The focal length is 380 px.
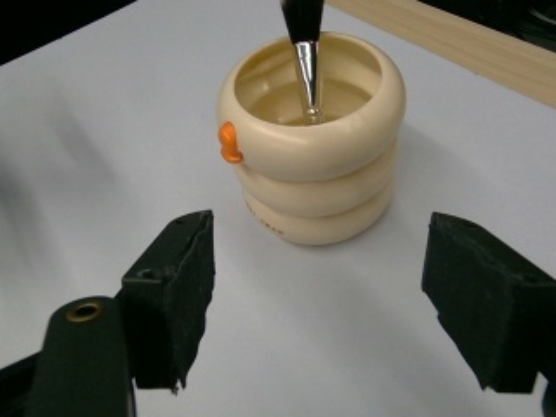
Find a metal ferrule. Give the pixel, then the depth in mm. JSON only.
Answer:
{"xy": [303, 52], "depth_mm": 213}

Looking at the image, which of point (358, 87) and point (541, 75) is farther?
point (541, 75)

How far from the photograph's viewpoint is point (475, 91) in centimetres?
31.5

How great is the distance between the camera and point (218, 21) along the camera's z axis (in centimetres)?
43.9

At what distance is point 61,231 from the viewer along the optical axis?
299 mm

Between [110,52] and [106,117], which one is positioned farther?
[110,52]

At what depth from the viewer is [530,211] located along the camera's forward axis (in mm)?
242

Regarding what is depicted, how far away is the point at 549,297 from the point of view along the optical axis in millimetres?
66

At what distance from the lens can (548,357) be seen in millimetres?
68

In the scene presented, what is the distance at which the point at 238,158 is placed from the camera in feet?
0.644

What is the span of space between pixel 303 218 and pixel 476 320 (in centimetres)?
15.1

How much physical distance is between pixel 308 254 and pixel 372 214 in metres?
0.050

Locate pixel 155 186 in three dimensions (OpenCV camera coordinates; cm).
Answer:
(-10.0, -1.8, 30.9)

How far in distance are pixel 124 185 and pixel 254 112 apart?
0.466 feet

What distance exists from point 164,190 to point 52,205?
0.319ft

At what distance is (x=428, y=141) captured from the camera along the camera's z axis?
290 millimetres

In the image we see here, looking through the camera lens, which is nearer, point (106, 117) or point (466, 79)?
point (466, 79)

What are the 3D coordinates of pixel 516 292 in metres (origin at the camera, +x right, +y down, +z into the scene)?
(0.043, 0.015, 0.067)
